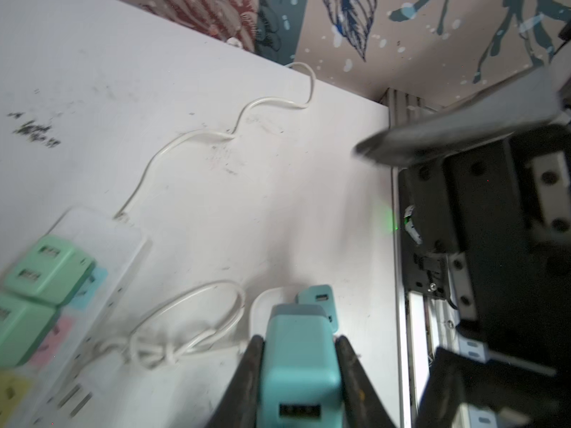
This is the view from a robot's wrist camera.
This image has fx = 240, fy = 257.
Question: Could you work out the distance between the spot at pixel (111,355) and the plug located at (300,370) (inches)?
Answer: Roughly 8.9 in.

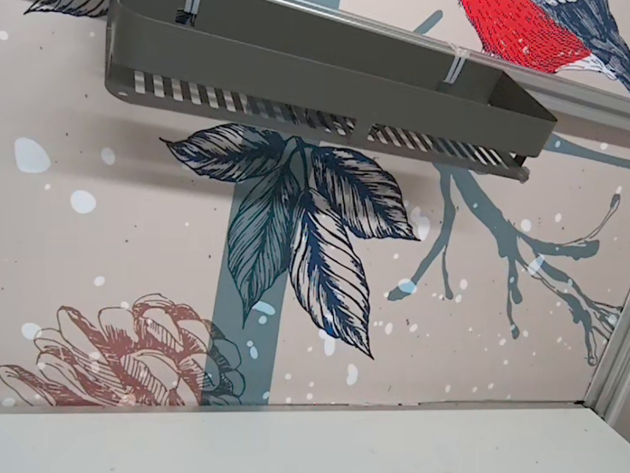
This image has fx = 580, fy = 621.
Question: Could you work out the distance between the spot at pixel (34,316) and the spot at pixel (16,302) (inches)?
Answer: Roughly 0.9 in.

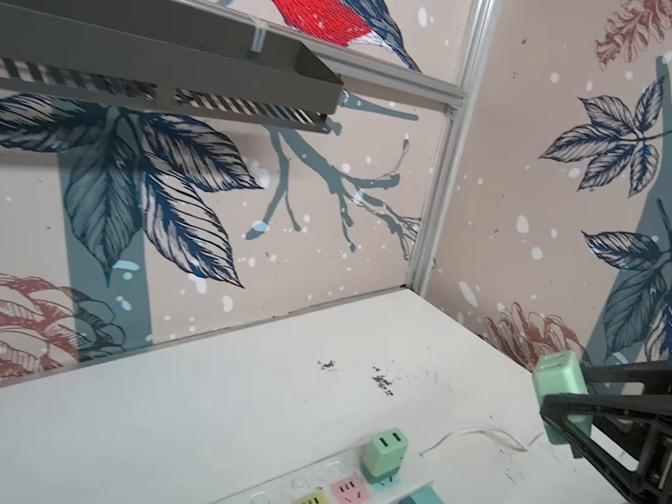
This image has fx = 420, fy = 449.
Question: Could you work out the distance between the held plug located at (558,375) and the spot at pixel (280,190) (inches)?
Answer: Roughly 22.9 in.

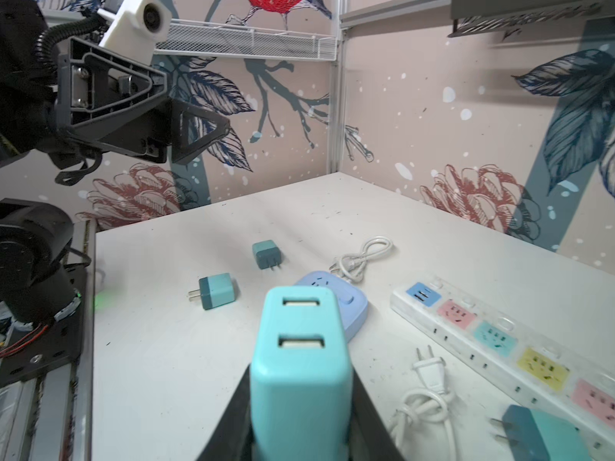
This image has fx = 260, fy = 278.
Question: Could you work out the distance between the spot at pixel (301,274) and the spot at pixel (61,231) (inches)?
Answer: Roughly 12.9 in.

